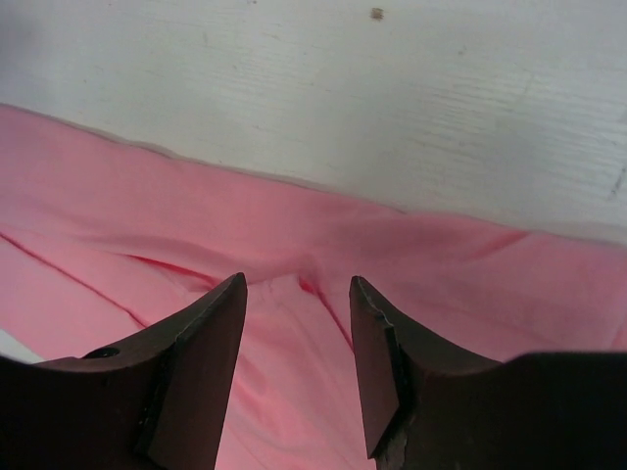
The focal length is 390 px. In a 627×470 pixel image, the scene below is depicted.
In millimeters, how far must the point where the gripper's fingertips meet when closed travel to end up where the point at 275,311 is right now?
94

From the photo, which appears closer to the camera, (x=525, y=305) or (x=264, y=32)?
(x=525, y=305)

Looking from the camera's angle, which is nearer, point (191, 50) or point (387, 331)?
point (387, 331)

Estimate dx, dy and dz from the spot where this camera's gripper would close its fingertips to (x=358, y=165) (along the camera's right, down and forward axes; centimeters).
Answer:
(2.9, -5.5, 4.8)

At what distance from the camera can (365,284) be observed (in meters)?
0.135

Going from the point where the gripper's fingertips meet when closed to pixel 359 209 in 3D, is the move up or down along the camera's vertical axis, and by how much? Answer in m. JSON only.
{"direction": "up", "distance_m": 0.033}

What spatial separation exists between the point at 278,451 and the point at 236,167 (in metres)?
0.194

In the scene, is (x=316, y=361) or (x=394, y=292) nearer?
(x=394, y=292)

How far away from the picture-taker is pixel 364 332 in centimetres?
11.2

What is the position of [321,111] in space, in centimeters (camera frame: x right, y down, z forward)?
(0.4, -6.7, 19.9)

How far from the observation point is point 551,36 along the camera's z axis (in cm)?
15.2

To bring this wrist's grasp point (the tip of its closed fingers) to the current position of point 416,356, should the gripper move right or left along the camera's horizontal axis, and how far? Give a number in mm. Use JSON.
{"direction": "right", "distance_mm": 26}

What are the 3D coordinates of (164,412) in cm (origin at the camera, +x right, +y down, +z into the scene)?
(-2.7, 3.1, 6.8)

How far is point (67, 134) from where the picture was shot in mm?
287

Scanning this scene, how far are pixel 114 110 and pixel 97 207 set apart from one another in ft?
0.245

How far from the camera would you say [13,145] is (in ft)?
1.048

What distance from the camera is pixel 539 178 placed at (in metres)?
0.164

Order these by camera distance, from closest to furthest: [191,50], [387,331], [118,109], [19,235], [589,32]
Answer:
[387,331]
[589,32]
[191,50]
[118,109]
[19,235]

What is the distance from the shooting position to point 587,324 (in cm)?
16.8

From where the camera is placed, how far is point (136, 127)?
25.7 cm

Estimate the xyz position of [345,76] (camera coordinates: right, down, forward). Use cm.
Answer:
(1.6, -8.2, 19.0)

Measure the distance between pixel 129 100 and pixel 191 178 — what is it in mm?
71

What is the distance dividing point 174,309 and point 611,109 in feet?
0.895

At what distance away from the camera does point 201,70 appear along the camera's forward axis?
0.225m

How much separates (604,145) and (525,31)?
0.184 feet

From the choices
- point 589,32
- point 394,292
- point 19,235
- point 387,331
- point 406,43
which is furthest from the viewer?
point 19,235

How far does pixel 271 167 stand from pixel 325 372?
4.97 inches
